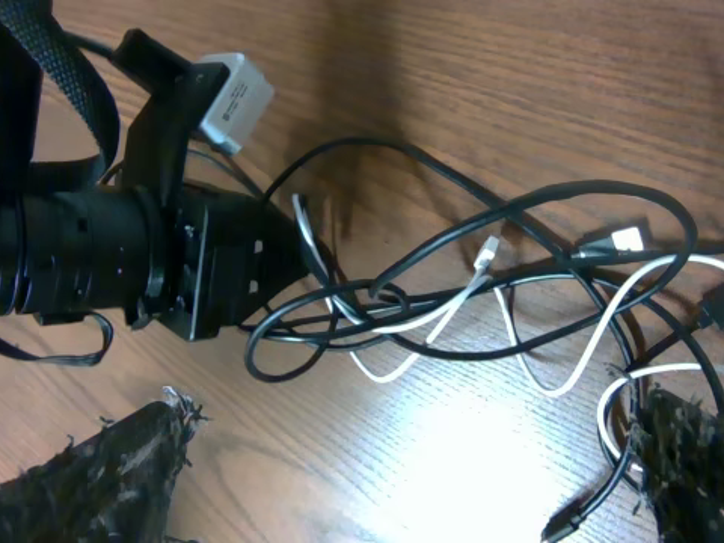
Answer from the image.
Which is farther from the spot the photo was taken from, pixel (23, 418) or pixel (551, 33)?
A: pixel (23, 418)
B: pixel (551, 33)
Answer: A
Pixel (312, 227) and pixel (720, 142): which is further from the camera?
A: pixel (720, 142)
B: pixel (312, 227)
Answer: B
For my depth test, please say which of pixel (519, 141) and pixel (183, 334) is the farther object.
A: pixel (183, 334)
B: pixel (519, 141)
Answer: B
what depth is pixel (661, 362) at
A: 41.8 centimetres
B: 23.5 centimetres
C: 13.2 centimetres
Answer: B
